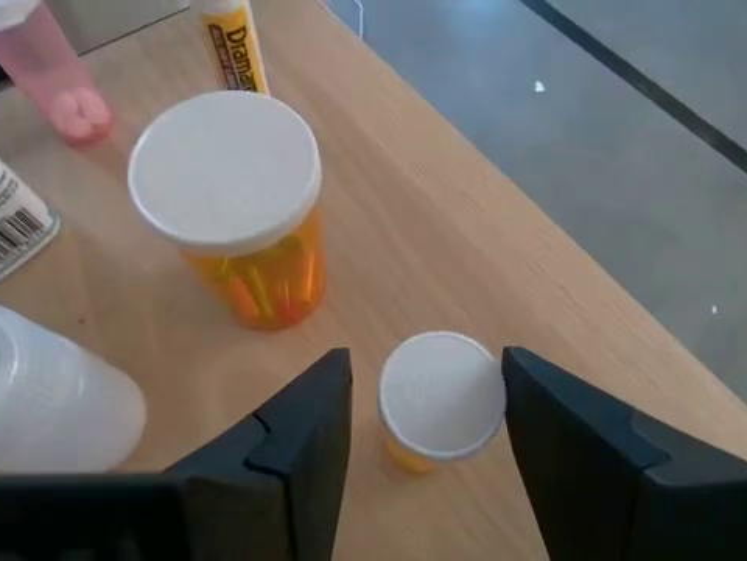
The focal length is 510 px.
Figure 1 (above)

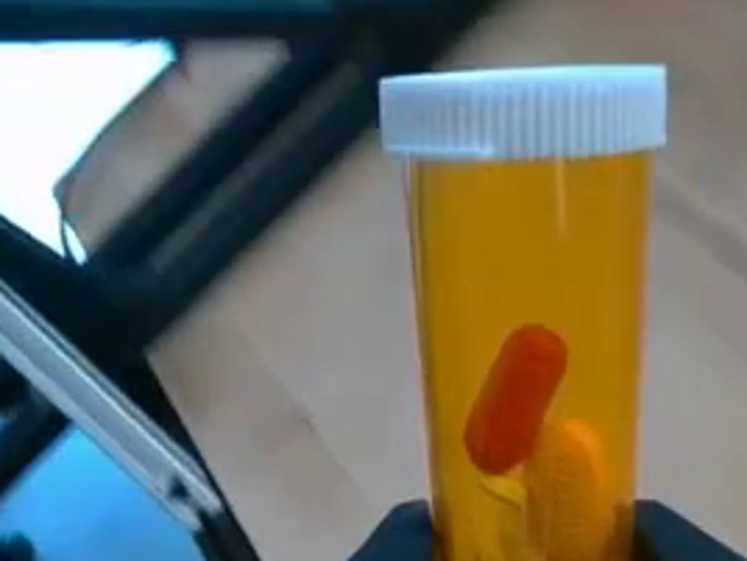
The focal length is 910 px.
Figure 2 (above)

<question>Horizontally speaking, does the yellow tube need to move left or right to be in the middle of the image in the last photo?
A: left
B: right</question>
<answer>A: left</answer>
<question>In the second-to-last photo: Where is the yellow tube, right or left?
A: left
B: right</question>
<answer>A: left</answer>
